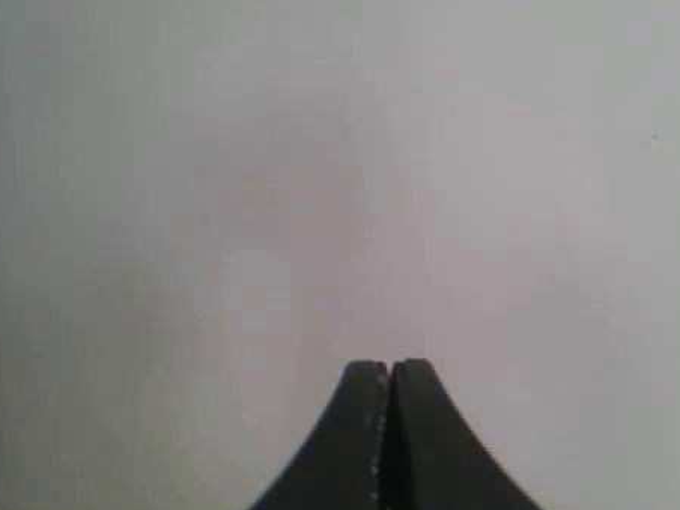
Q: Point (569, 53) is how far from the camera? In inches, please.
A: 24.4 inches
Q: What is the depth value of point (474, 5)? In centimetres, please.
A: 64.3 centimetres
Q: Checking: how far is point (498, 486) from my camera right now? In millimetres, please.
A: 81 millimetres
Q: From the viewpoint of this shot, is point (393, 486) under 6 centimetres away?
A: no
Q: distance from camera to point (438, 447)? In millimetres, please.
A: 89 millimetres
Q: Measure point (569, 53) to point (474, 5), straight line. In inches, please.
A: 3.7 inches
